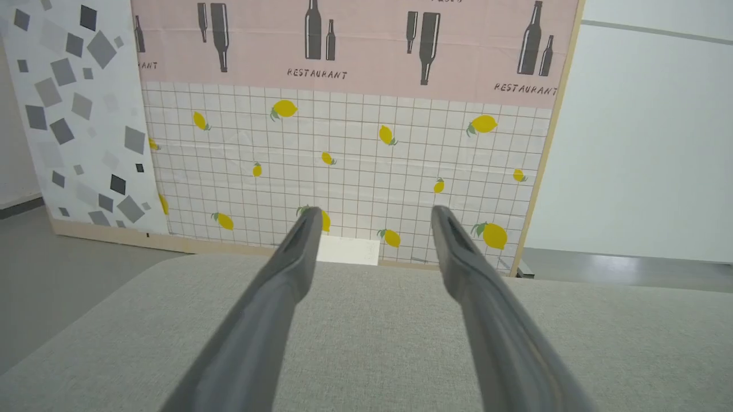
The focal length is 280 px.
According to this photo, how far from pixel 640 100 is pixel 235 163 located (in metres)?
1.41

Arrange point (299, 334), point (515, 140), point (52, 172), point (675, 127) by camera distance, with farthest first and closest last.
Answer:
point (52, 172) → point (675, 127) → point (515, 140) → point (299, 334)

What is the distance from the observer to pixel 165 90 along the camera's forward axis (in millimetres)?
897

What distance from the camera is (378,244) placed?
38.38 inches

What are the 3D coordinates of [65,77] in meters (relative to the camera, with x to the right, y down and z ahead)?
(-1.018, -0.405, 0.911)

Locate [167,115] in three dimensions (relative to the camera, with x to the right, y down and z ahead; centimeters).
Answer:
(-65.1, -26.7, 92.5)

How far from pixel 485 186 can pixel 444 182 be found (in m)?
0.13

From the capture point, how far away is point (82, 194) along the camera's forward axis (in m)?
1.06

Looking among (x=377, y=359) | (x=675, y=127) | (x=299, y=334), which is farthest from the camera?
(x=675, y=127)

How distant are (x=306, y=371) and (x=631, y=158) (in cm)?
130.2

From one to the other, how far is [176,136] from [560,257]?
5.049ft

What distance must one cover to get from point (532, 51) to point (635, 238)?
910 mm

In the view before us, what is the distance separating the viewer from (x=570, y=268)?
1.15m

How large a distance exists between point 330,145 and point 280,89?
224 mm

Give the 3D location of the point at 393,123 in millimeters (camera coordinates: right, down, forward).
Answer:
(91, -221, 863)

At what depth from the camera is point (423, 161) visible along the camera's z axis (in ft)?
2.92

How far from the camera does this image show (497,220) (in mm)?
926

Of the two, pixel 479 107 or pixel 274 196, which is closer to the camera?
pixel 479 107

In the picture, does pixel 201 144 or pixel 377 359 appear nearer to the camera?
pixel 377 359

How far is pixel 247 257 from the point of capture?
47.1cm

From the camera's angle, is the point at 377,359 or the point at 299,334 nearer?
the point at 377,359

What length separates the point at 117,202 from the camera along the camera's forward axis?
3.467 feet

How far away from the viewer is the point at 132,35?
84.6cm
